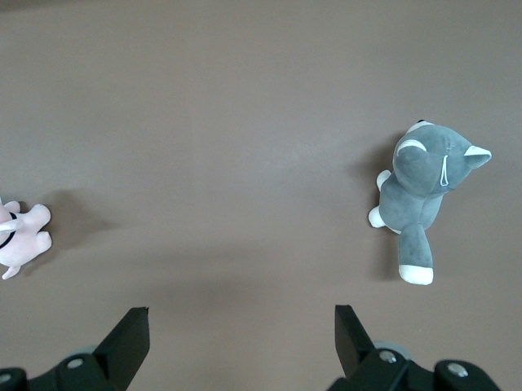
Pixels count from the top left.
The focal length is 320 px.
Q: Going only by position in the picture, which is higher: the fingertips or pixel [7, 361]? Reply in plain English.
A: In the picture, the fingertips appear higher than pixel [7, 361].
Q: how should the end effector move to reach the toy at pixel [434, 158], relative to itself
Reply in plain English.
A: 27.0 centimetres right, 8.1 centimetres up and 31.5 centimetres forward in the gripper frame.
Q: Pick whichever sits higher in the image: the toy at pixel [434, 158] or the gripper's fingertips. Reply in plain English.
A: In the image, the toy at pixel [434, 158] appears higher than the gripper's fingertips.
